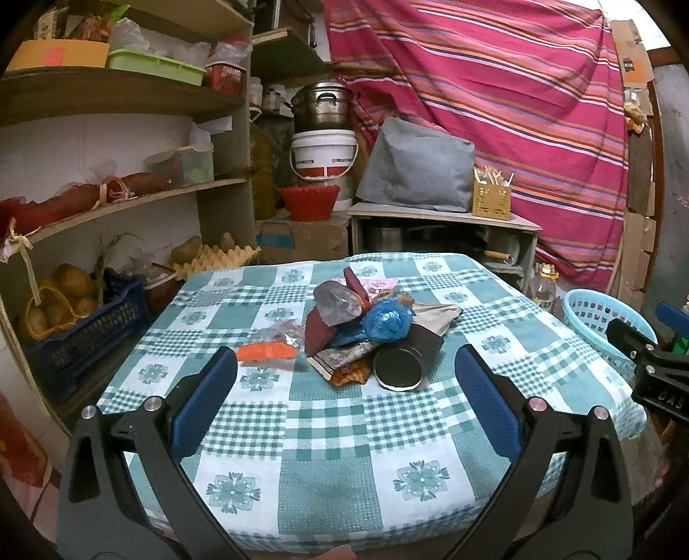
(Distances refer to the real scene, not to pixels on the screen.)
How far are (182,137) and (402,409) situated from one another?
1042 millimetres

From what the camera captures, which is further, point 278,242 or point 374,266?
point 278,242

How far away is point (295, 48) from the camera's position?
0.785 metres

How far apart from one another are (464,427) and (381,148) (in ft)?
3.423

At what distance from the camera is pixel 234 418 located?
23.0cm

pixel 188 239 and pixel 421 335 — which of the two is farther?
pixel 188 239

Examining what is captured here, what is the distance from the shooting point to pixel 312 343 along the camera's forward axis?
0.327 metres

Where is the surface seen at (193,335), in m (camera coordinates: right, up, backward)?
(-0.236, -0.096, -0.363)

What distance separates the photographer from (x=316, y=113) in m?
0.984

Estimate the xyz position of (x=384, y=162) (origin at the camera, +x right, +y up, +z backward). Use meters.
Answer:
(0.167, 0.465, -1.031)

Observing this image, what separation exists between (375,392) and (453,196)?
0.883m

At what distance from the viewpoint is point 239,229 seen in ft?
3.048

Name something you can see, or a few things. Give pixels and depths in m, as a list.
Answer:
- orange wrapper (265, 352): 0.299 m
- blue crumpled bag (386, 320): 0.238 m
- green checked tablecloth (327, 434): 0.219 m
- low cabinet (443, 232): 1.149 m
- striped cloth (495, 108): 0.959 m

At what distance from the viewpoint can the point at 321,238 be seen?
90.0 centimetres

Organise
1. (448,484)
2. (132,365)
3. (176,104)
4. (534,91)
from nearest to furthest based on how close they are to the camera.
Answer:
(448,484)
(132,365)
(176,104)
(534,91)

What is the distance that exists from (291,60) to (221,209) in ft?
2.503

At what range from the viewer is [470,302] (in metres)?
0.443

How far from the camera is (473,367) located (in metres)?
0.091
